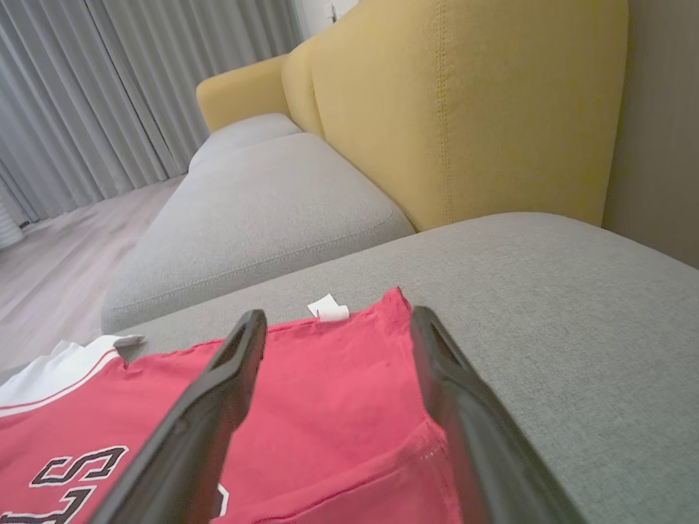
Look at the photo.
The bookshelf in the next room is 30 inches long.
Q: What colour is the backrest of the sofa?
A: The backrest of the sofa is yellow.
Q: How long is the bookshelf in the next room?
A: The bookshelf in the next room is 30 inches long.
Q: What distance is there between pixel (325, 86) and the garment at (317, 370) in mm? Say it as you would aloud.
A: one thousand one hundred eighteen millimetres
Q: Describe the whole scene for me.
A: A red garment with white trim and lettering lies on a sofa with grey seat cushions and a yellow back. Two dark gripper fingers reach in from the bottom of the picture. Behind the sofa's far end are grey curtains and a light wood-look floor.
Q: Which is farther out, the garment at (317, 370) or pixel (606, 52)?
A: pixel (606, 52)
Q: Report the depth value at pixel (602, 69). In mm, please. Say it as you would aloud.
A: five hundred one millimetres
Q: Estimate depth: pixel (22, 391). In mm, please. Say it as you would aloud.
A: three hundred twenty-one millimetres
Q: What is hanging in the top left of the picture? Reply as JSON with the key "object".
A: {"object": "curtain"}
